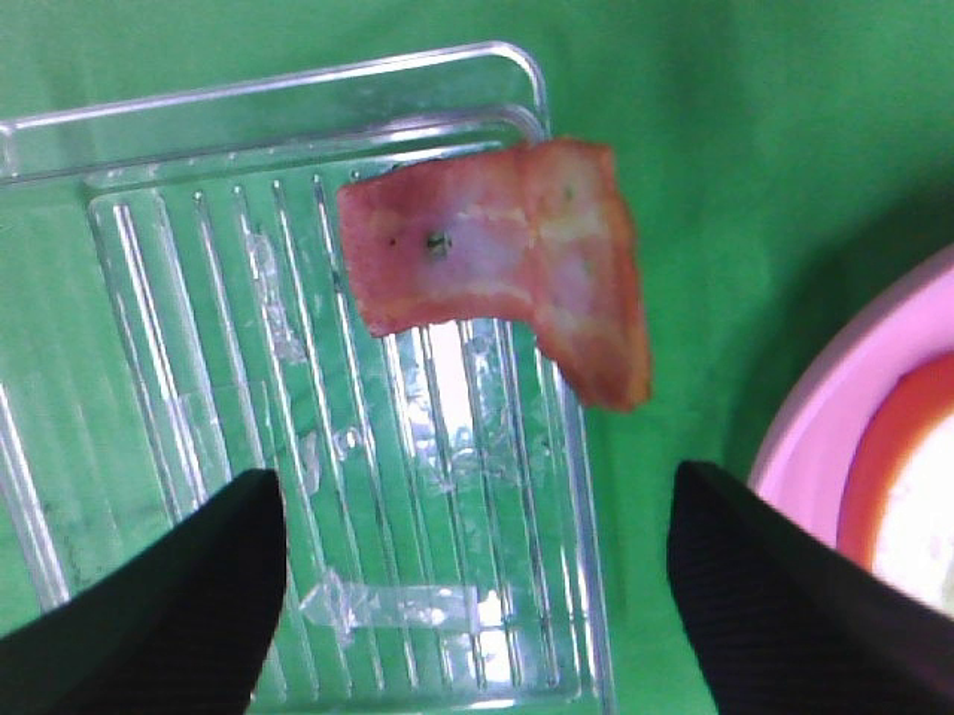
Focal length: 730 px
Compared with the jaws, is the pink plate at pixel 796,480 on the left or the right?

right

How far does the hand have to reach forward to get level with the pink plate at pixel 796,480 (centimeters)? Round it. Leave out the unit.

7

